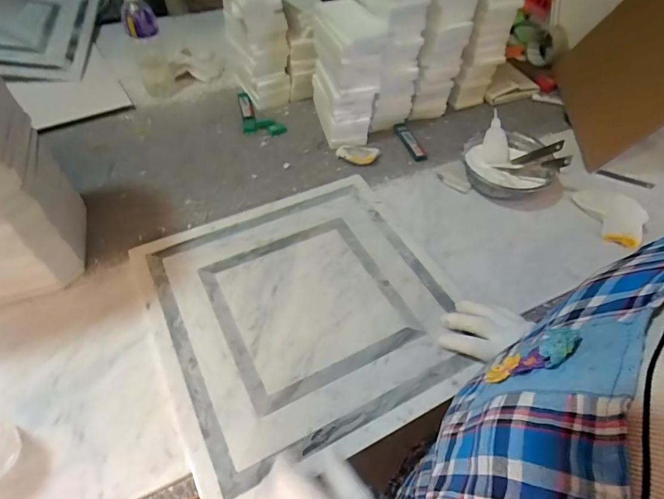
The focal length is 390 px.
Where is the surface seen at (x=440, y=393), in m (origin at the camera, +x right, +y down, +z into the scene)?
(0.130, 0.172, 0.458)

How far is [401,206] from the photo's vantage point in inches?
25.97

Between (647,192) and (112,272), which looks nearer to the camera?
(112,272)

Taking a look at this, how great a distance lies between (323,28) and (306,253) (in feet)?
1.527

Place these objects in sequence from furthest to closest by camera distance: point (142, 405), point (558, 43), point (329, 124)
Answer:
1. point (558, 43)
2. point (329, 124)
3. point (142, 405)

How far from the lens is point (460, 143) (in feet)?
2.681

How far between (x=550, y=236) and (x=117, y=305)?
0.668 metres

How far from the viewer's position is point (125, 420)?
43.5cm

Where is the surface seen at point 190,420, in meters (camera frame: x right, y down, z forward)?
(-0.160, 0.193, 0.430)

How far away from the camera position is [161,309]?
51.6 cm

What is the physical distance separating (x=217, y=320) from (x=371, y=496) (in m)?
0.288

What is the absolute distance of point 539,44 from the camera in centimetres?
107.5

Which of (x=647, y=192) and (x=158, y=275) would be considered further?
(x=647, y=192)

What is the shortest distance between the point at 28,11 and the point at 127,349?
1.096m

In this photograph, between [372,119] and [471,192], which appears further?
[372,119]

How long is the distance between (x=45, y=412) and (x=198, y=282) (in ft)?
0.751

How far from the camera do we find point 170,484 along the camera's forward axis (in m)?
0.399

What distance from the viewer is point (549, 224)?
2.154ft

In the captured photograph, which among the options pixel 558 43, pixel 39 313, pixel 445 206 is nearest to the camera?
pixel 39 313

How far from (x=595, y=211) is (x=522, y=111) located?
0.380 meters

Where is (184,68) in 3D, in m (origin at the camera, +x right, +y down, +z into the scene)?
(-0.356, -0.433, 0.955)

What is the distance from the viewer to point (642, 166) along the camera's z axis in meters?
0.740

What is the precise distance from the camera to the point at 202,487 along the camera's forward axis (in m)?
0.386
